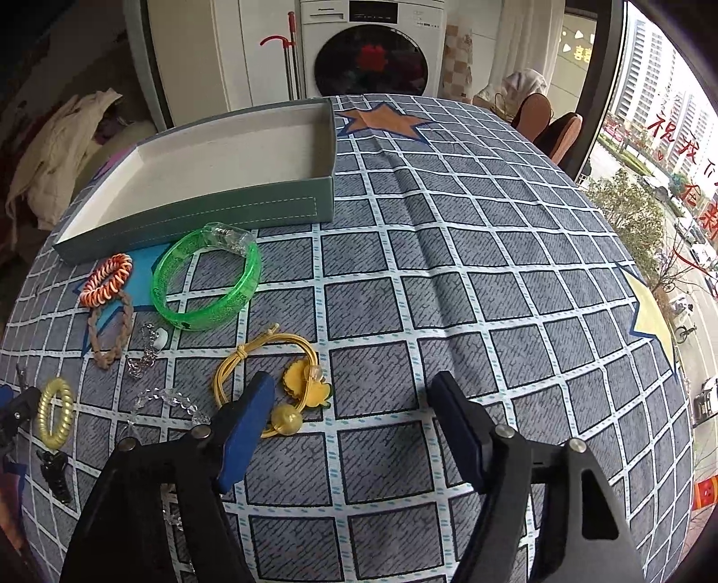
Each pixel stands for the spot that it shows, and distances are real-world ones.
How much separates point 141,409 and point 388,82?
1327 mm

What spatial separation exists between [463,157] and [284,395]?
27.7cm

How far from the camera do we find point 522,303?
0.480 feet

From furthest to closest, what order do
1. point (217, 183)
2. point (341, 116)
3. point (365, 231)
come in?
point (341, 116) > point (217, 183) > point (365, 231)

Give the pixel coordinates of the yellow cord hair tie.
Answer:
(269,363)

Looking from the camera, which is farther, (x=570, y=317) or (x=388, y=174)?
(x=388, y=174)

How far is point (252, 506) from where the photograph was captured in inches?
3.55

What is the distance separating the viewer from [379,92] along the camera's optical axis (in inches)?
37.09

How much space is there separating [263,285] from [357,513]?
5.02 inches

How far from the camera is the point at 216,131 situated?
0.273 metres

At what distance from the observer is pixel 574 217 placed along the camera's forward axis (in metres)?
0.201

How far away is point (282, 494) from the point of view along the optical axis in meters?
0.094

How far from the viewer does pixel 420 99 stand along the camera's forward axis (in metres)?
0.362

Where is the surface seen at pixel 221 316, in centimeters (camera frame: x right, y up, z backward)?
(-6.9, -0.6, -13.6)

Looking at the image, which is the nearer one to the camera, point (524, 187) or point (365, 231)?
point (365, 231)

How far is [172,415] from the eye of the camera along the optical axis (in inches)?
4.34

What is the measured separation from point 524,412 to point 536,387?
0.057 feet

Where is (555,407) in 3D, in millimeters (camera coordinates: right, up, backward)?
(109, -54, -111)
